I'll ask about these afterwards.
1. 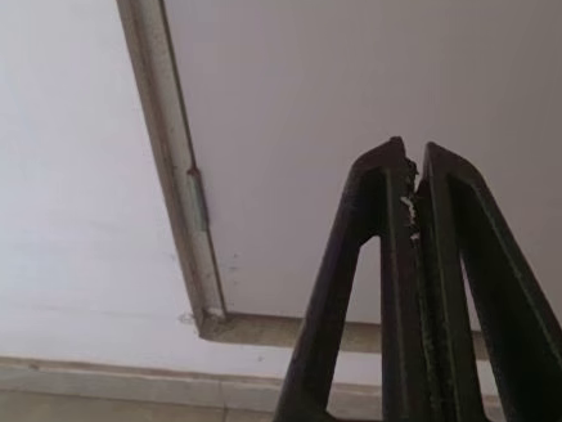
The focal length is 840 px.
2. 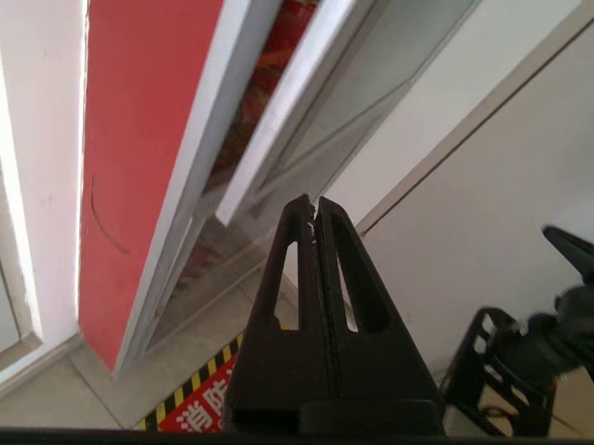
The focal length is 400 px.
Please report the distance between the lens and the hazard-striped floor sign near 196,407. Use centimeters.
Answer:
Approximately 135.1 cm
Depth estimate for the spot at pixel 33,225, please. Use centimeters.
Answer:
Approximately 61.6 cm
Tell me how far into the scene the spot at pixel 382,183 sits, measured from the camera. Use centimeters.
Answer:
Approximately 110.3 cm
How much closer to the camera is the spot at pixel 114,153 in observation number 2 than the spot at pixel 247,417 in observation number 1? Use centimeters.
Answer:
80.5 cm
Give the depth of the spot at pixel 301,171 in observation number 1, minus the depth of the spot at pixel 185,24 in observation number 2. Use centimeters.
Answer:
64.0 cm
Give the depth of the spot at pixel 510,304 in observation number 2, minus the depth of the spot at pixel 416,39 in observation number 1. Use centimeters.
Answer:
29.6 cm
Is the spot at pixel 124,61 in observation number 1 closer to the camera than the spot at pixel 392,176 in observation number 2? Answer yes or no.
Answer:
Yes
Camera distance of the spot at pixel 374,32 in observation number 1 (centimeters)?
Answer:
Approximately 82.6 cm
